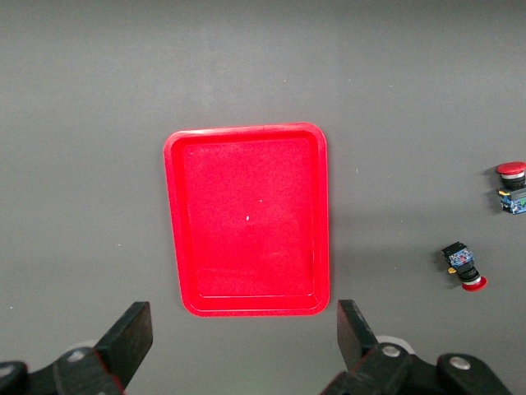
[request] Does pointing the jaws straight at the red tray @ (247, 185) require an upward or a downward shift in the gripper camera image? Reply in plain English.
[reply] Up, in its own frame.
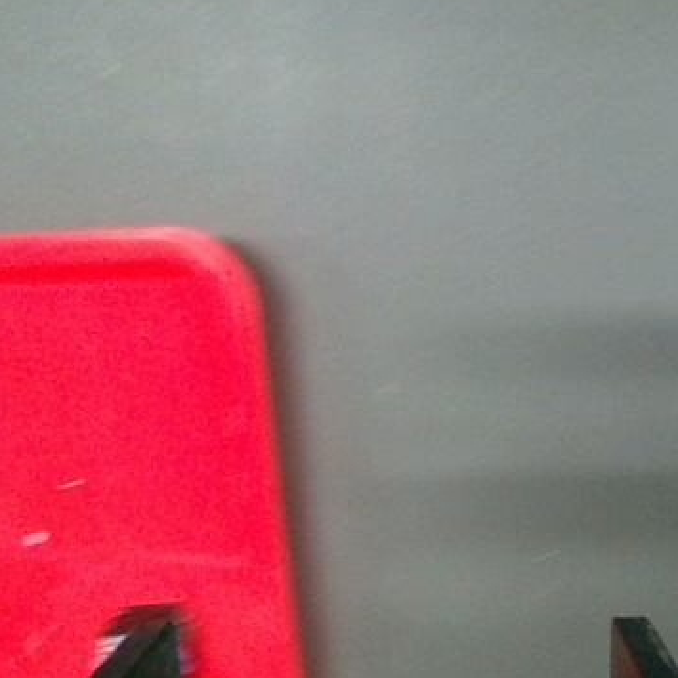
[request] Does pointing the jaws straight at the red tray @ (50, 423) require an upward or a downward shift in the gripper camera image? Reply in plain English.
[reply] Up, in its own frame.
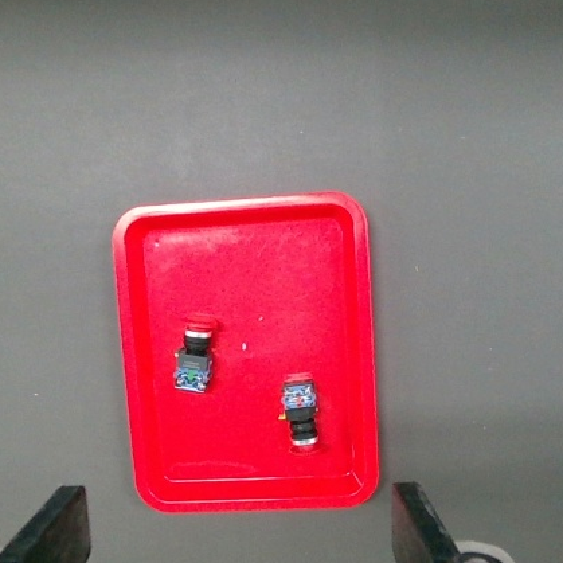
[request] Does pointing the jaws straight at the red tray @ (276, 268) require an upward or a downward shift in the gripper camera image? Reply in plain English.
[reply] Up, in its own frame.
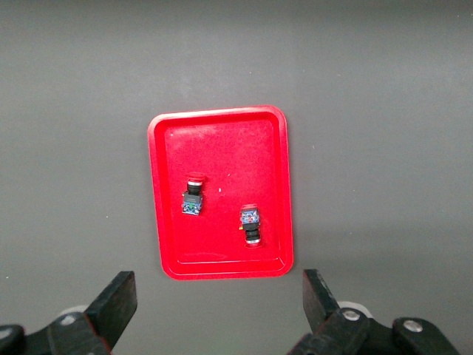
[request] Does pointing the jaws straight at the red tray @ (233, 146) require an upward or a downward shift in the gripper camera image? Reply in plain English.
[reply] Up, in its own frame.
